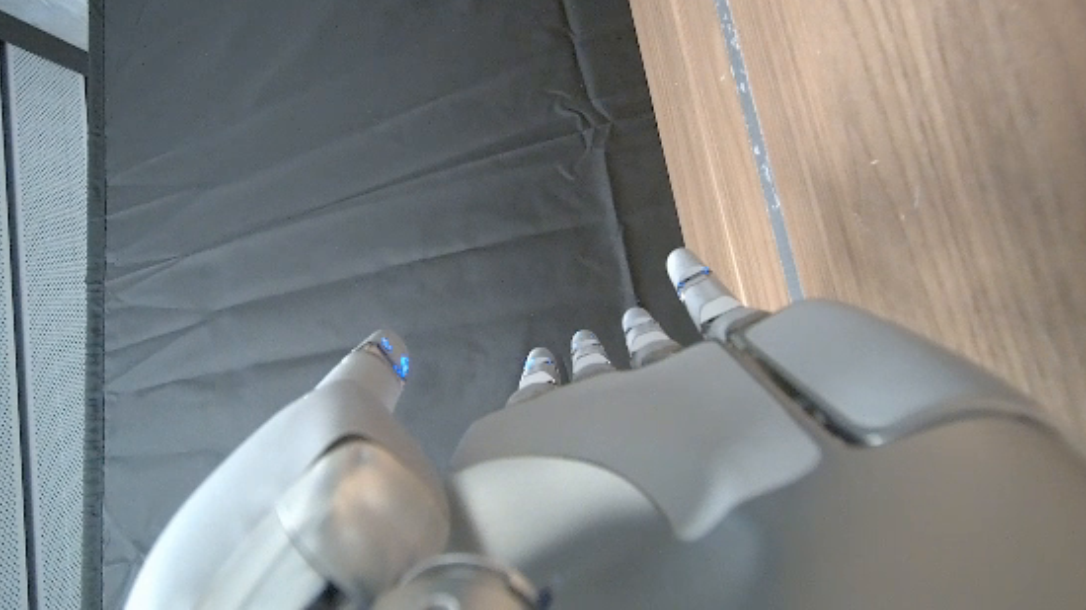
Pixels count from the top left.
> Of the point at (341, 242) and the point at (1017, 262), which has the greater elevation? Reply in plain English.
The point at (341, 242) is higher.
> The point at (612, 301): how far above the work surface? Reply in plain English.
Its height is 96 mm.
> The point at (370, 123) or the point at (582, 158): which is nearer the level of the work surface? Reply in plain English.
The point at (582, 158) is lower.
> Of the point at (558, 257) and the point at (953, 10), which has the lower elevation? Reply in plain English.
The point at (953, 10) is lower.
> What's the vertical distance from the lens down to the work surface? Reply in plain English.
The camera is at 112 mm.
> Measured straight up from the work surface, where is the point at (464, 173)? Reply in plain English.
Its height is 245 mm.
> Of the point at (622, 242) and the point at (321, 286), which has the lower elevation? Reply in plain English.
It's the point at (622, 242).
